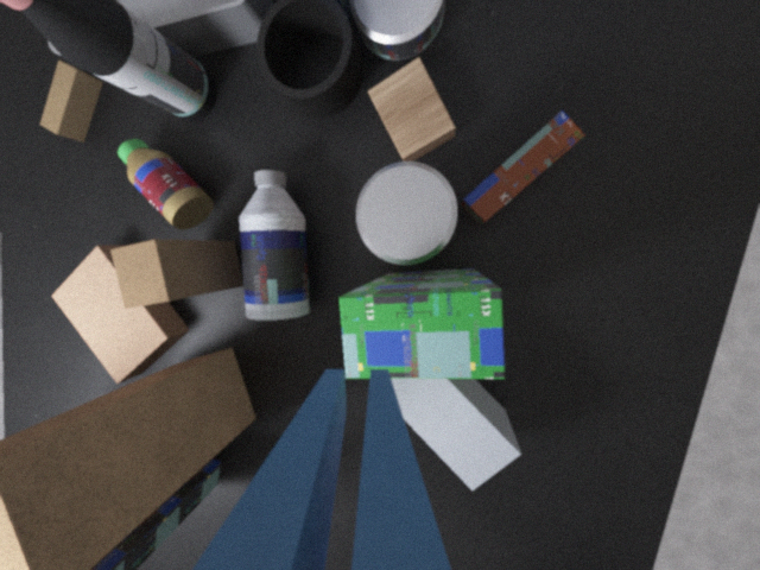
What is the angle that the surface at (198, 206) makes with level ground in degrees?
90
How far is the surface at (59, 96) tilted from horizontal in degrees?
0
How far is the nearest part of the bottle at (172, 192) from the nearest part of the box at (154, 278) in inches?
0.8
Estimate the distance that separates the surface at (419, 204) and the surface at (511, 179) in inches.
4.1
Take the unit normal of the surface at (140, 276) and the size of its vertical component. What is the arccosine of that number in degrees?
0
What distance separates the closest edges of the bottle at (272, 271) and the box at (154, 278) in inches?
1.1
